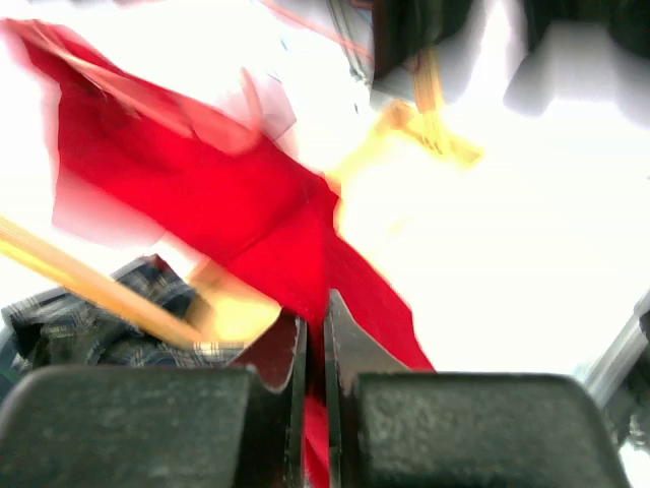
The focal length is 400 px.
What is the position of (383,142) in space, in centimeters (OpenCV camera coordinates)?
(10.8, -19.9, 75.2)

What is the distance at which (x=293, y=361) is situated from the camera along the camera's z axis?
81mm

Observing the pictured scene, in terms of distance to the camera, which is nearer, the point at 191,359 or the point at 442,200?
the point at 191,359

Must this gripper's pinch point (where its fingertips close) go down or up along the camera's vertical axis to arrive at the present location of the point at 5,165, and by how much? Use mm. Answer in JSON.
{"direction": "up", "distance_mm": 144}

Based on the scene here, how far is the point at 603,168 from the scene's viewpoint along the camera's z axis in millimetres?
581

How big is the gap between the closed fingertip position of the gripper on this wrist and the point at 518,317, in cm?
44.7

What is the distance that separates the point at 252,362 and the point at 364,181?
66.2 centimetres

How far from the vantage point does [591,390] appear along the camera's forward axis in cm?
43.9

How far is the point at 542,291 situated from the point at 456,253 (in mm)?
126

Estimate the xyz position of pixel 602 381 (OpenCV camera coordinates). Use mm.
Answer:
(310, 150, 439)

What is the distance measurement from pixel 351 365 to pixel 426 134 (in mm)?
697

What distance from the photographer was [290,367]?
0.078 meters

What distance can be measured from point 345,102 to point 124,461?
2.979 feet

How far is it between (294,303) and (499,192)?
57.9 centimetres

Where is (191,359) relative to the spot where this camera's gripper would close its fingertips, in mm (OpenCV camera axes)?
(-175, 127, 367)

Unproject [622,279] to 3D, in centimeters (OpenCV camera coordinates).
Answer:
(37.2, 3.9, 49.3)

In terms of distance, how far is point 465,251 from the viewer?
0.585 meters

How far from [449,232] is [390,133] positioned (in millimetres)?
248

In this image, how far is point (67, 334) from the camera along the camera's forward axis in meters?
0.516

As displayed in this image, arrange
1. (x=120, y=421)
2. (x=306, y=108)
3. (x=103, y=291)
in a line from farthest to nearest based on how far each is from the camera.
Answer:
(x=306, y=108) > (x=103, y=291) > (x=120, y=421)

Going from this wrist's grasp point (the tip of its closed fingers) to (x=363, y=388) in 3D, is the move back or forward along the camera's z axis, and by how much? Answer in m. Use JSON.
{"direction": "back", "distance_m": 0.112}

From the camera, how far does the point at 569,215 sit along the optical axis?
560mm

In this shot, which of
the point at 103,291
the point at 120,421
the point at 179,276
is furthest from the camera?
the point at 179,276

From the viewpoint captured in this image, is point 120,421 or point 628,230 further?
point 628,230

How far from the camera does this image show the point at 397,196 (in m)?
0.676

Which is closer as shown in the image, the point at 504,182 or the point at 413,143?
the point at 504,182

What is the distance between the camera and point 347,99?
34.46 inches
